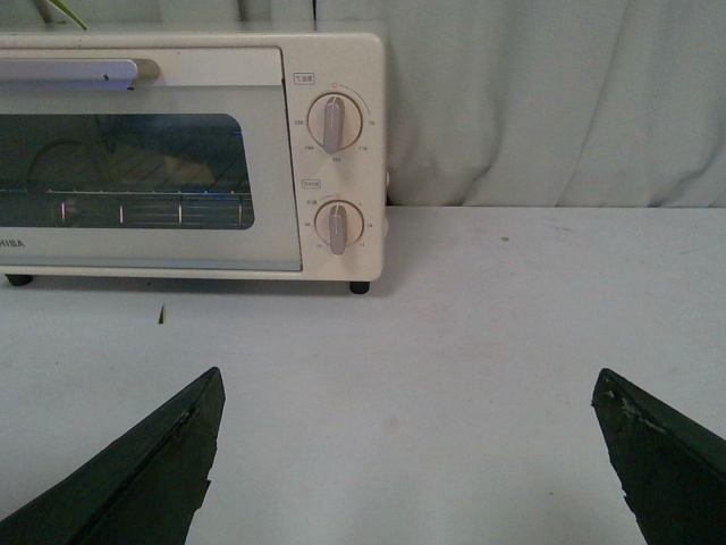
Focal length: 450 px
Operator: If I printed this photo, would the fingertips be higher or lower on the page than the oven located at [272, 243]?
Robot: lower
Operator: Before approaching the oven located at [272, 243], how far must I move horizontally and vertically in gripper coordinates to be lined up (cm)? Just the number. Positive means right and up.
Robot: -7.8, -8.1
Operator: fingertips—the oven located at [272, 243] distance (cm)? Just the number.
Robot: 26.2
